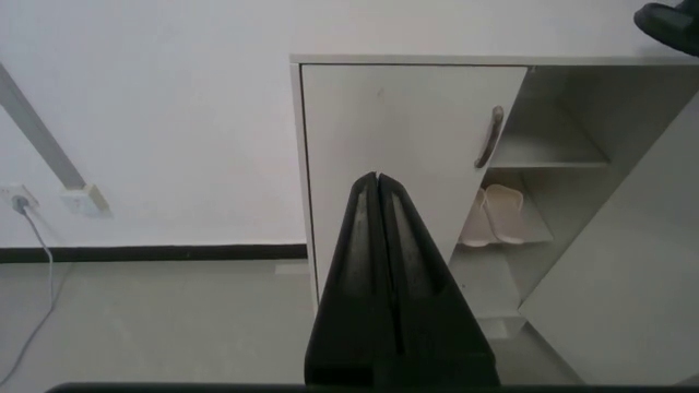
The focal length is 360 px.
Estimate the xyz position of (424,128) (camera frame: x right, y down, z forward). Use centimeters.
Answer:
(8.4, -7.9, 39.8)

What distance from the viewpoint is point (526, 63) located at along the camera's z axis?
34.7 centimetres

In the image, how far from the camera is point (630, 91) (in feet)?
1.67

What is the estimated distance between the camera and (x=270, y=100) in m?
0.66

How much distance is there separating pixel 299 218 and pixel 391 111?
0.56 m

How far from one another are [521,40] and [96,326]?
1059mm

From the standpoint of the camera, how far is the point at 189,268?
988 millimetres

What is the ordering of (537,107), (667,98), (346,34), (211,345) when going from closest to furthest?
(346,34)
(667,98)
(537,107)
(211,345)

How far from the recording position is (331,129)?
388 mm

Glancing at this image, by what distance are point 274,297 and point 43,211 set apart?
0.59m

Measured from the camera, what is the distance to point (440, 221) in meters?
0.53

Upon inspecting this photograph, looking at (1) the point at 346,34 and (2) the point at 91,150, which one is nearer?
(1) the point at 346,34

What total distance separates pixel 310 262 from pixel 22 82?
1.956ft

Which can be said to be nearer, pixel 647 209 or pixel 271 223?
pixel 647 209

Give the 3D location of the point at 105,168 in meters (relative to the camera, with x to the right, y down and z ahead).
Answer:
(-0.519, -0.067, 0.769)

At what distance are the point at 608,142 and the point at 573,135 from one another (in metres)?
0.06

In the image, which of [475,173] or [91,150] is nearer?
[475,173]

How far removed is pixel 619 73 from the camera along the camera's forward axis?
1.737ft

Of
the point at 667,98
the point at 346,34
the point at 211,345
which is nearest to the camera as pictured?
the point at 346,34

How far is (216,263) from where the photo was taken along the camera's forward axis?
1000mm

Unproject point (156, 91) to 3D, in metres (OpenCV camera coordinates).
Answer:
(-0.344, -0.196, 0.648)

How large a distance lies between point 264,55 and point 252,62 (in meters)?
0.03

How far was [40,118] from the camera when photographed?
0.68 metres
